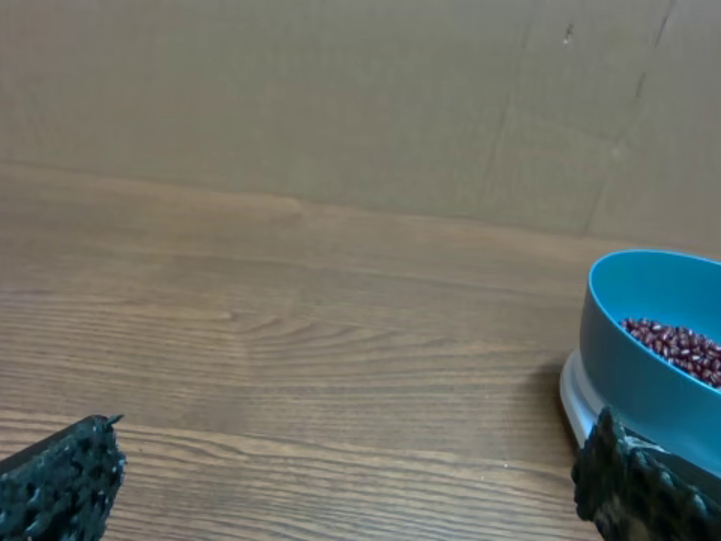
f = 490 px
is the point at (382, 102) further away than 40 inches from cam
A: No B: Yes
A
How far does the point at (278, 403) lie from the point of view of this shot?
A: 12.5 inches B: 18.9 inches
A
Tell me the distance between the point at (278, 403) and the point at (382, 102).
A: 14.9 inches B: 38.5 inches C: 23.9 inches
A
